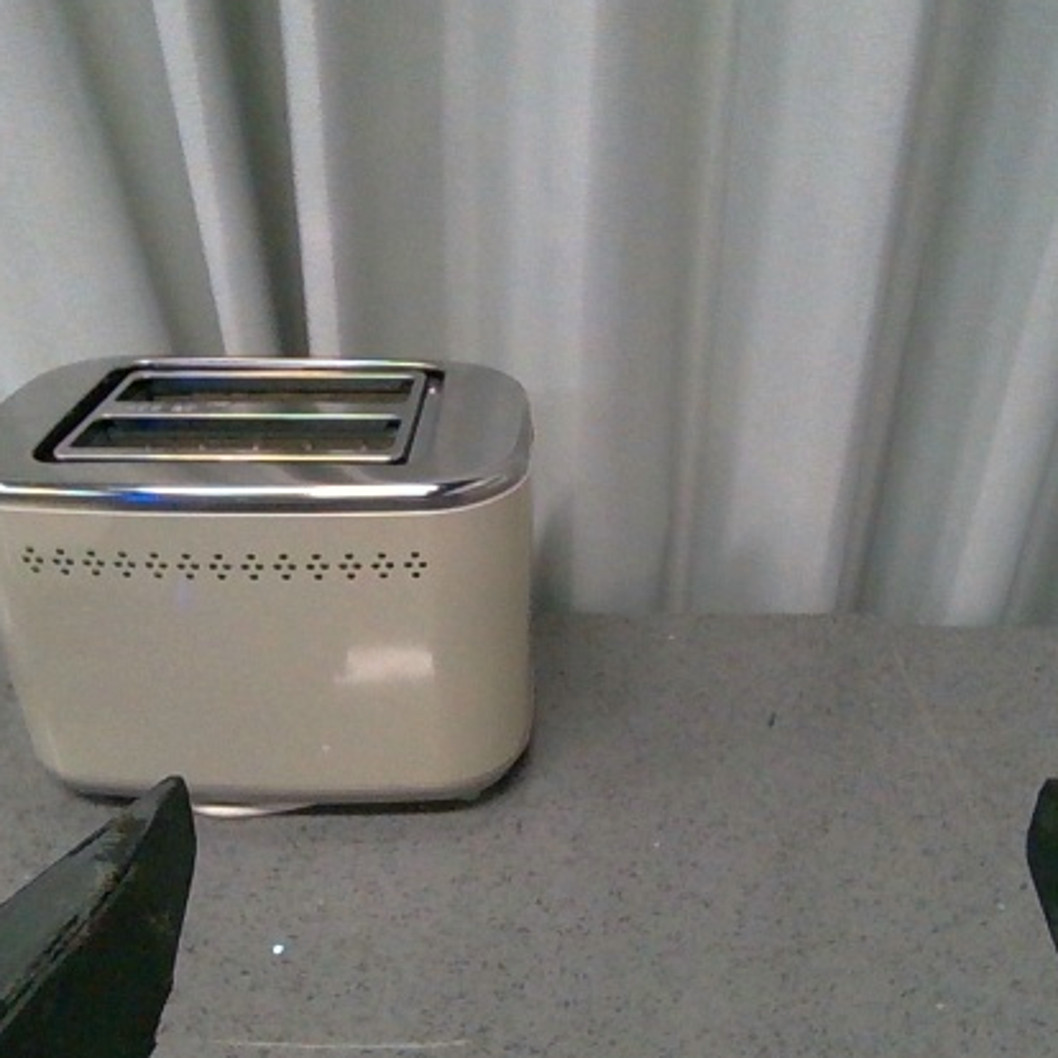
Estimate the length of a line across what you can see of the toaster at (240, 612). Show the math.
Real size: about 21.6 cm
Edges: (240, 361), (240, 803)
Size in the image = 803 - 361 = 442 px
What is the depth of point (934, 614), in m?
0.668
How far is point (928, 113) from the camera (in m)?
0.513
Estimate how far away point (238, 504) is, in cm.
39.9
